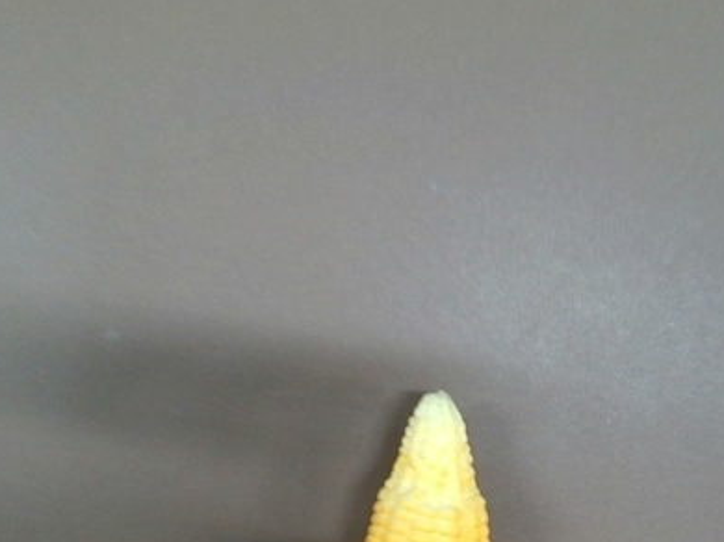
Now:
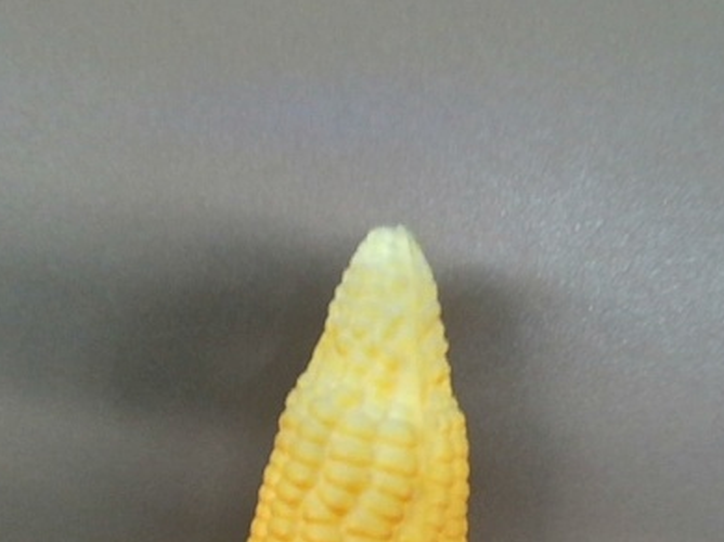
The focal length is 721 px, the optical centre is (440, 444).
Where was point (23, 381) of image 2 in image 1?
[201, 488]
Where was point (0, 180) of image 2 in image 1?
[190, 366]
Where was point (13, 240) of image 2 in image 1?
[197, 401]
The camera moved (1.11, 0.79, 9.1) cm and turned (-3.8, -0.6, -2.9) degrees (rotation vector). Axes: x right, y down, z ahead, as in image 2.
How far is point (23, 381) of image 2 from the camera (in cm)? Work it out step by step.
Same point in image 1: (201, 488)
Lens distortion: small
Without the rotation = (201, 488) rotated by (3.8, 0.6, 2.9) degrees = (209, 428)
Shift in x = 209 - 23 = 186 px
Pixels from centre = 209 - 440 = -231 px
Depth = (focal length * move right - pixels from centre * move ahead) / shift = (721 * 1.11 - (-231) * 9.1) / 186 = (800.31 - (-2102.1)) / 186 = 2902.41 / 186 = 15.6 cm
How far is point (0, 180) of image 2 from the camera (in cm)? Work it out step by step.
Same point in image 1: (190, 366)
Lens distortion: small
Without the rotation = (190, 366) rotated by (3.8, 0.6, 2.9) degrees = (201, 305)
Shift in x = 201 - 0 = 201 px
Pixels from centre = 201 - 440 = -239 px
Depth = (focal length * move right - pixels from centre * move ahead) / shift = (721 * 1.11 - (-239) * 9.1) / 201 = (800.31 - (-2174.9)) / 201 = 2975.21 / 201 = 14.8 cm
